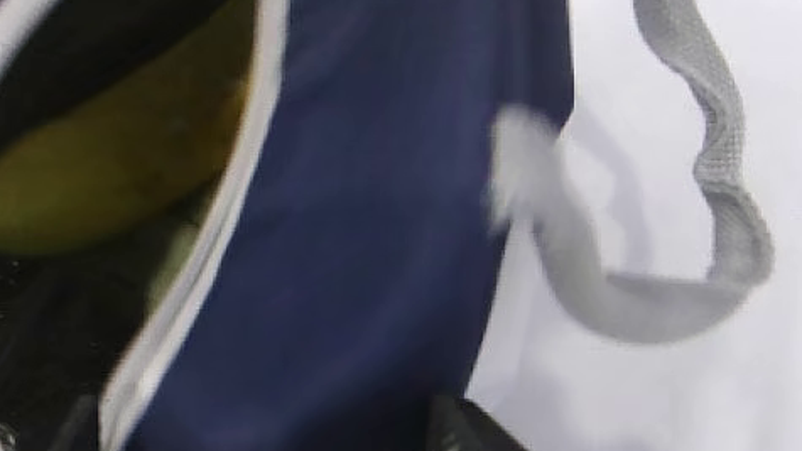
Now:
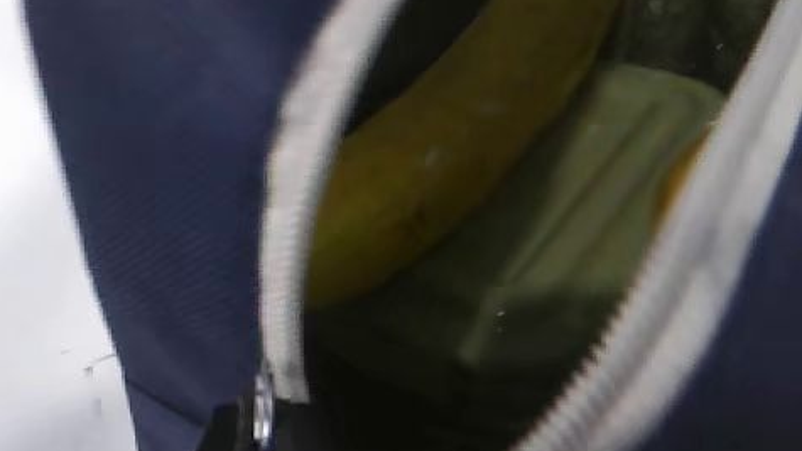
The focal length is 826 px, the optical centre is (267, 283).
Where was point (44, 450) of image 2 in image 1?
out of view
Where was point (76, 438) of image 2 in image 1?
out of view
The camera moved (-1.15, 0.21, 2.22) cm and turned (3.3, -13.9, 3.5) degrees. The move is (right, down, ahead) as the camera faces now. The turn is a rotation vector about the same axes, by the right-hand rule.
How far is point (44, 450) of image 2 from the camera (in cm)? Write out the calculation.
Same point in image 1: out of view, so can't triangulate
Depth: about 30.9 cm
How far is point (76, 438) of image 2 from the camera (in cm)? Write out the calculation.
Same point in image 1: out of view, so can't triangulate
Depth: about 30.9 cm
